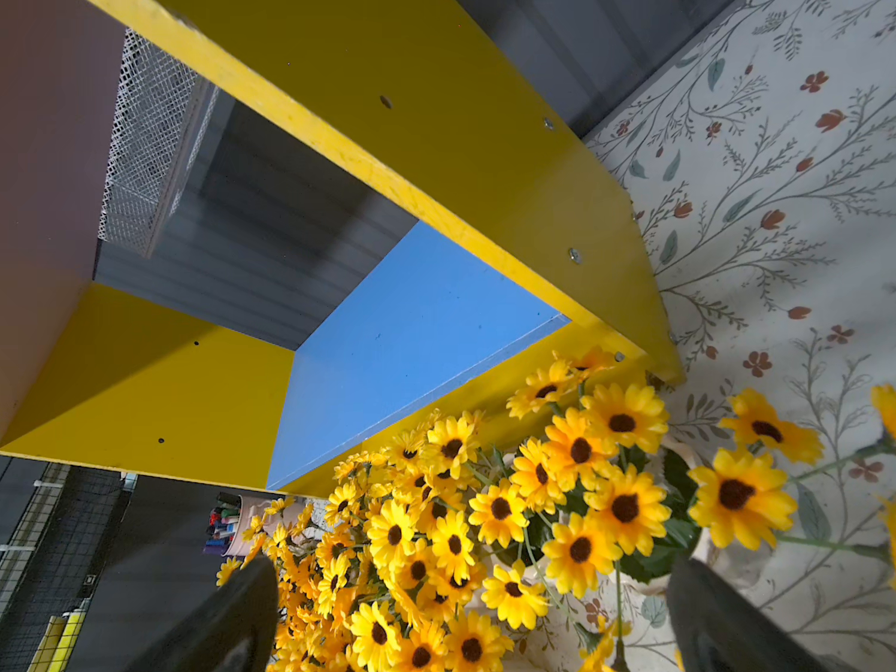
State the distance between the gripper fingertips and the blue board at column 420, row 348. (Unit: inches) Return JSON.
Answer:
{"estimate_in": 10.4}
